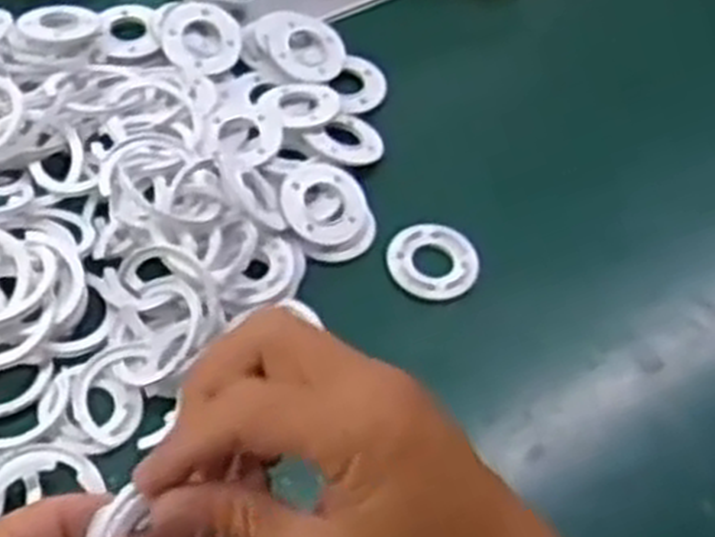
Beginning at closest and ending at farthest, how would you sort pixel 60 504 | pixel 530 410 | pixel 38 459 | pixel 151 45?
1. pixel 60 504
2. pixel 38 459
3. pixel 530 410
4. pixel 151 45

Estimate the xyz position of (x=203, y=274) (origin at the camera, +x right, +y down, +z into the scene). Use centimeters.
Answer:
(-6.8, 0.3, 47.0)

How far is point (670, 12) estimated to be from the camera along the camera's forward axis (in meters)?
0.667

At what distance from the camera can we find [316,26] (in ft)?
1.986

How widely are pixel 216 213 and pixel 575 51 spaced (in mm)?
259

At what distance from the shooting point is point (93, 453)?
455mm

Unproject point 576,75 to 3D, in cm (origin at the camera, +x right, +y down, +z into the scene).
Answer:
(12.7, -11.2, 63.0)

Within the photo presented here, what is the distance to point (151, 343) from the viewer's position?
48.2cm

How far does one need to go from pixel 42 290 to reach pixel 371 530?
0.225 m

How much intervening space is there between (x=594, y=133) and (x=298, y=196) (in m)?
0.183

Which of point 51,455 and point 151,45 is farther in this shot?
point 151,45

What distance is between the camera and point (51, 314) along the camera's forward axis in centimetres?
47.2

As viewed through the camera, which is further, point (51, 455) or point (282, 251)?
point (282, 251)

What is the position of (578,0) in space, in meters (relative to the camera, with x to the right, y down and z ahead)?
(0.136, -0.166, 0.671)

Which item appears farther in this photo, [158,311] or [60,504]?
[158,311]

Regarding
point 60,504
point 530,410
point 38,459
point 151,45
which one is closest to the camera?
point 60,504

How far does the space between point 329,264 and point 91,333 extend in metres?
0.121

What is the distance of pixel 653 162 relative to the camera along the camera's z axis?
602mm

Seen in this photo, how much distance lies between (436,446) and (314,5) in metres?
0.405

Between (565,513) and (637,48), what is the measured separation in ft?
0.974

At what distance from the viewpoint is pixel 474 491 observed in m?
0.331

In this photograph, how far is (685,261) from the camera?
570 millimetres

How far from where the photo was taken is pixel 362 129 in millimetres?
581
